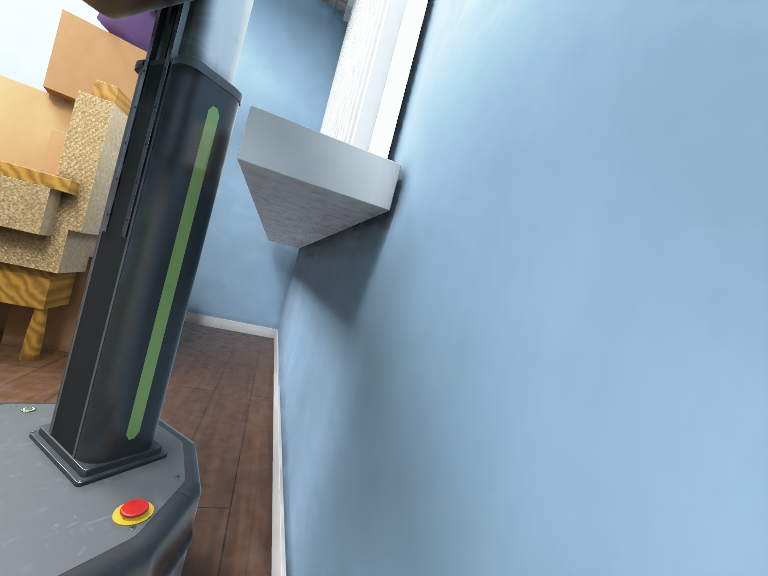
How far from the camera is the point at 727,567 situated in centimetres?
11.4

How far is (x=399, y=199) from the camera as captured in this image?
55.5 cm

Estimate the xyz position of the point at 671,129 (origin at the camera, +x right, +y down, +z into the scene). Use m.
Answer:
(0.143, -0.079, 0.167)

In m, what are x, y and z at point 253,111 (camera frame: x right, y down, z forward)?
(-0.187, -0.253, 0.481)

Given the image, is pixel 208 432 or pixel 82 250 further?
pixel 82 250

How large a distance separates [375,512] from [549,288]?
1.016ft

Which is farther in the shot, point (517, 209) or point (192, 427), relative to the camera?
point (192, 427)

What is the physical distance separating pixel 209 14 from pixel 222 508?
3.475 feet

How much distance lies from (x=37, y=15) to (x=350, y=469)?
3.51 meters

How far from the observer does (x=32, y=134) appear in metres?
1.75

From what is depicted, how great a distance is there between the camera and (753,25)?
14.5cm

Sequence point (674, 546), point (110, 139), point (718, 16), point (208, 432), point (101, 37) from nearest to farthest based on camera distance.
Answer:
point (674, 546) → point (718, 16) → point (208, 432) → point (110, 139) → point (101, 37)

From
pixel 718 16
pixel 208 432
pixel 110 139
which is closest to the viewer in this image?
pixel 718 16

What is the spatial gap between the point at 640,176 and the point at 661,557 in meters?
0.17

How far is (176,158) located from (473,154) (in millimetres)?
449

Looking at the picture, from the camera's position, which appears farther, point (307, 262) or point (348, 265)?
point (307, 262)

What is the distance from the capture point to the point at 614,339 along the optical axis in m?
0.17

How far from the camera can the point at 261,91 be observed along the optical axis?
8.739 feet

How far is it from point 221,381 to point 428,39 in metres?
1.65

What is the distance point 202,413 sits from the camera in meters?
1.31

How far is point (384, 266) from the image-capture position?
544 mm

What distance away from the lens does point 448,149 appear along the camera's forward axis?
41.7 centimetres

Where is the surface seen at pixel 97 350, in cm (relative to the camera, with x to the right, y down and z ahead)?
(-44.5, 9.7, 52.0)
